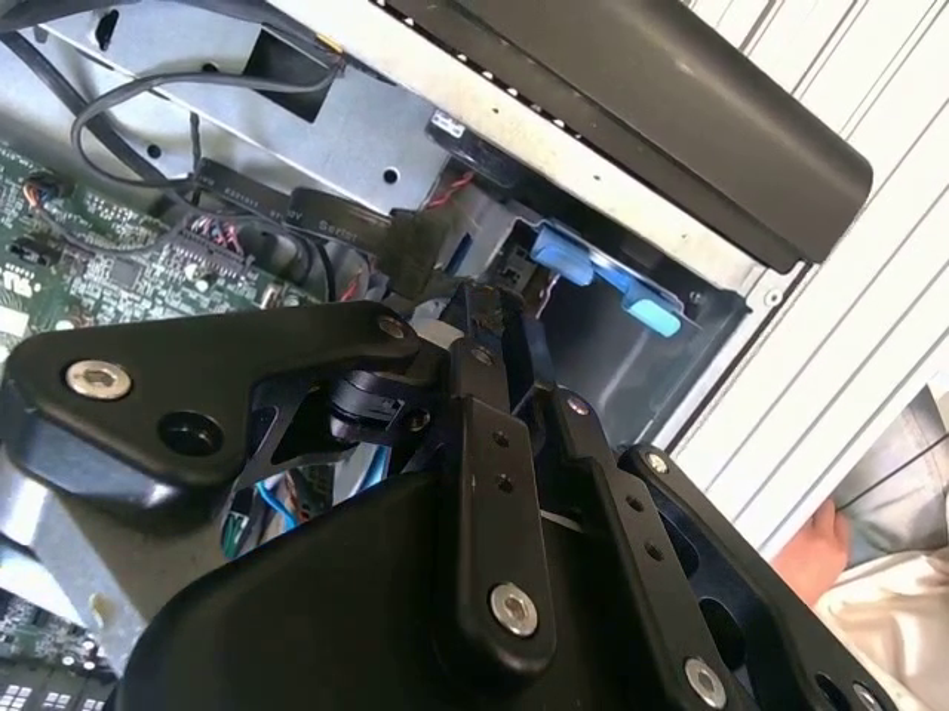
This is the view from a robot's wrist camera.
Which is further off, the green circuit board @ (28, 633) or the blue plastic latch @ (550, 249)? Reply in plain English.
The more distant is the green circuit board.
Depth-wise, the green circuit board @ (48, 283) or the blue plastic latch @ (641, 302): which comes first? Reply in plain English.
The blue plastic latch is the nearer one.
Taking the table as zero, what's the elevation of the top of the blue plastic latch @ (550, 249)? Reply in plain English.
Its top is 15.6 centimeters up.
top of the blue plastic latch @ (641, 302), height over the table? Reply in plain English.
It reaches 15.9 centimeters.
